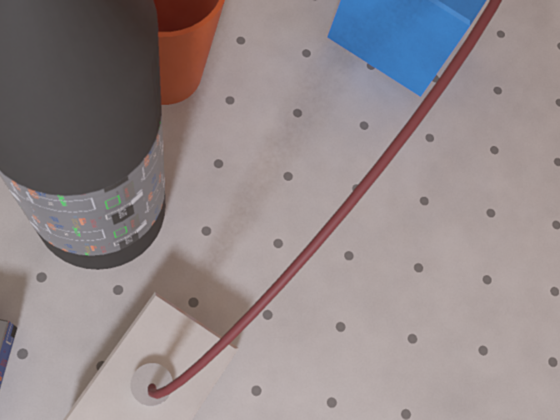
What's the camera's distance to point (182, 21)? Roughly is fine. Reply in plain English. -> Its depth is about 21 inches.
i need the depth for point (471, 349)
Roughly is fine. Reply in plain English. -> Looks like 20 inches.
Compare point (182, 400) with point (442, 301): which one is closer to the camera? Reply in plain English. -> Closer: point (182, 400)
